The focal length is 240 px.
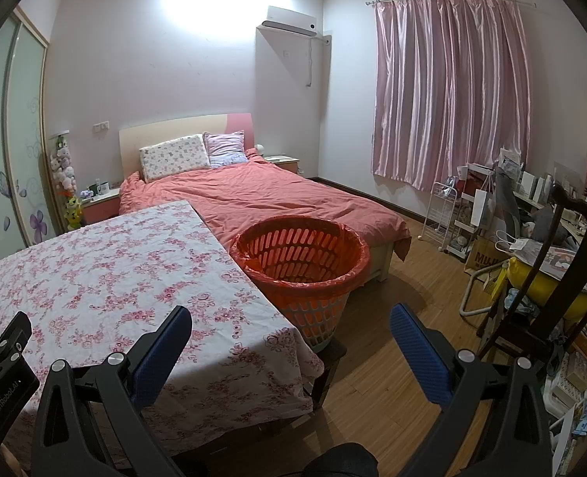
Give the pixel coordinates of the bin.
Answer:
[300, 257]

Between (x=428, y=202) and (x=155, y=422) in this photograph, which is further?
(x=428, y=202)

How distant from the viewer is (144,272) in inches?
13.98

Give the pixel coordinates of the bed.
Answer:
(277, 195)

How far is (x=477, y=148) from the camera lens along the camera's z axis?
1.61 metres

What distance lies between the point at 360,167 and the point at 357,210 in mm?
1824

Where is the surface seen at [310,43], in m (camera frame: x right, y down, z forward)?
(0.227, -2.640, 2.467)

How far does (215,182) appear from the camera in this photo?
1827mm

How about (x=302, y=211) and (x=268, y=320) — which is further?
(x=302, y=211)

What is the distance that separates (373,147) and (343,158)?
56.0cm

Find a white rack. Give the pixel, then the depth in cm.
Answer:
(442, 210), 205.3 cm

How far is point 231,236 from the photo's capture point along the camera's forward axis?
3.297 feet

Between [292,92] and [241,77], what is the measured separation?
0.74m

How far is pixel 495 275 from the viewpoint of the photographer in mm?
1294

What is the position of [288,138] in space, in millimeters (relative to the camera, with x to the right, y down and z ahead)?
(-61, -1296, 2939)

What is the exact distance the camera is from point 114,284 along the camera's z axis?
1.041 ft

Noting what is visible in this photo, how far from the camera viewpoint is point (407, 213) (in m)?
2.52

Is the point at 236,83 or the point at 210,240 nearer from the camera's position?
the point at 210,240

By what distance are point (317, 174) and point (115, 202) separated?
8.846 ft

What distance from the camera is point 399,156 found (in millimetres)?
2307
